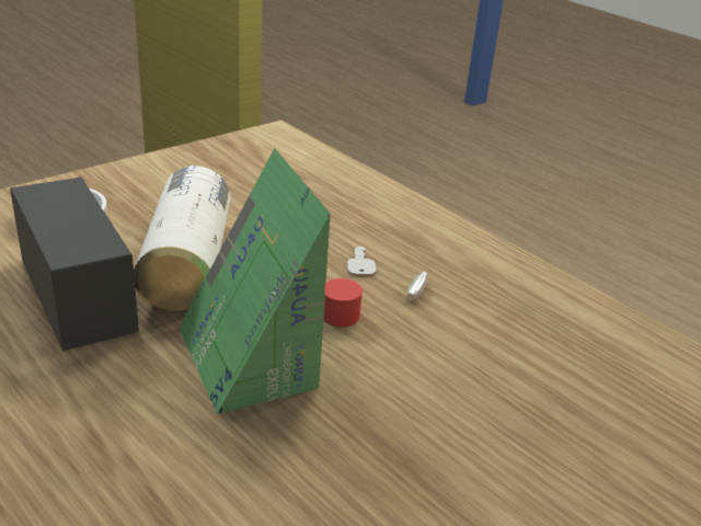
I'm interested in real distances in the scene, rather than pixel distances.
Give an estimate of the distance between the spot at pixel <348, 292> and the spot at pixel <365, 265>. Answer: Around 7.1 cm
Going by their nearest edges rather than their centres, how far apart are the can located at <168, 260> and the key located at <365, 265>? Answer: Around 9.8 cm
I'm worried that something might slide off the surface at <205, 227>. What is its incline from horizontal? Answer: Around 41 degrees
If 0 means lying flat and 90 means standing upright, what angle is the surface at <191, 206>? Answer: Around 11 degrees
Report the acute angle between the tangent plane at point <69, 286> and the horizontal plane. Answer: Around 90 degrees
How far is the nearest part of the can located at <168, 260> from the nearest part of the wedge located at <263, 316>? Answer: Around 0.6 cm
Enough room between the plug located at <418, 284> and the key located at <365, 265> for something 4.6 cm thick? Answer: Nope
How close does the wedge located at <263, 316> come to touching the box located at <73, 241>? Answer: Around 2.6 cm
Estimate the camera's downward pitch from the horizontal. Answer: Around 32 degrees
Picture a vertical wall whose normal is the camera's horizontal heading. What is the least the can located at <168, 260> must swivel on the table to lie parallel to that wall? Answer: Around 88 degrees
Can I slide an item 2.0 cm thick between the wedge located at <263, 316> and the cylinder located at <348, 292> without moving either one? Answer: Yep
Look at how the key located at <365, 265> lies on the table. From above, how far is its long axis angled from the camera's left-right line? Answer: Around 88 degrees
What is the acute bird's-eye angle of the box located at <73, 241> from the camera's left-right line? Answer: Around 60 degrees
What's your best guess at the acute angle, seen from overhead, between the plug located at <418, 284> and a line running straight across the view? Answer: Around 69 degrees
